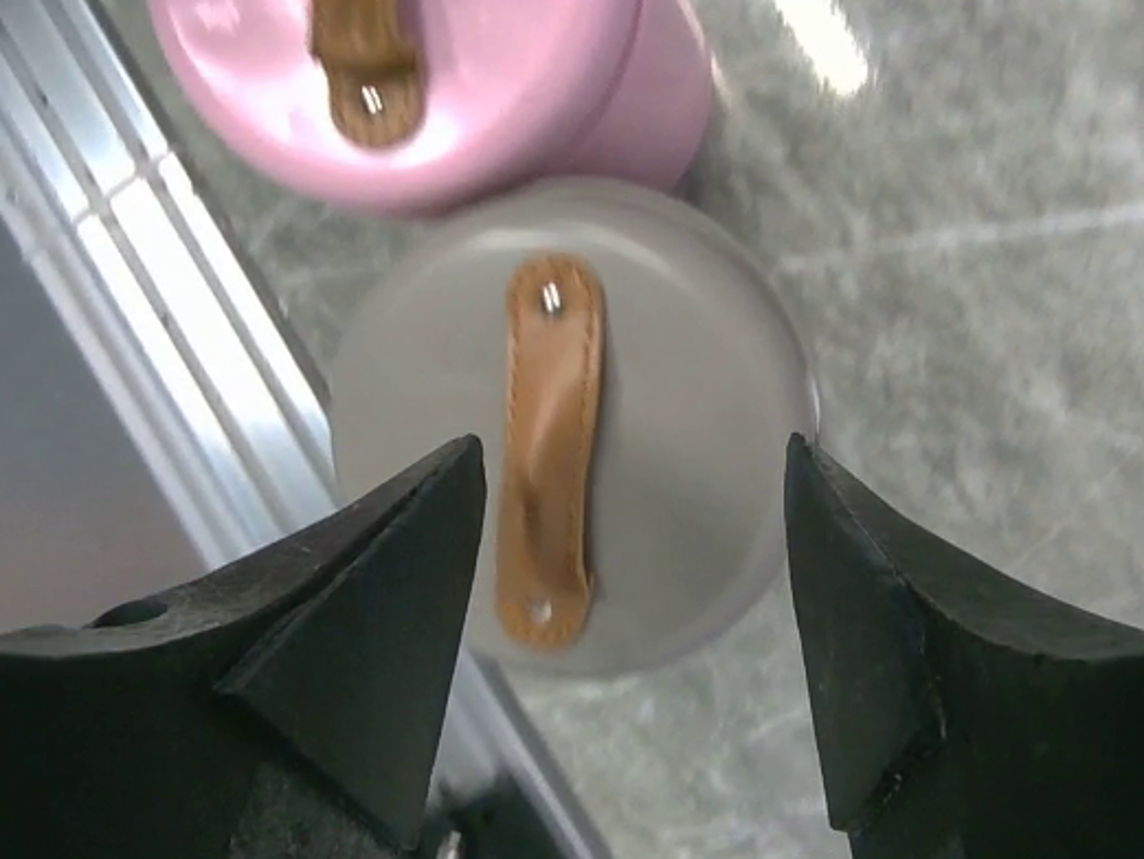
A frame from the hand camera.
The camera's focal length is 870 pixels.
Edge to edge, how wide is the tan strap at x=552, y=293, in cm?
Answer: 1.7cm
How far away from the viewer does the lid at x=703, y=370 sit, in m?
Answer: 0.169m
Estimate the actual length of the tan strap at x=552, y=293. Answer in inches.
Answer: 3.2in
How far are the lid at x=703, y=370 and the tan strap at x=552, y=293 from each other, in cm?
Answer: 3.3cm
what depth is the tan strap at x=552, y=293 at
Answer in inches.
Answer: 6.7in
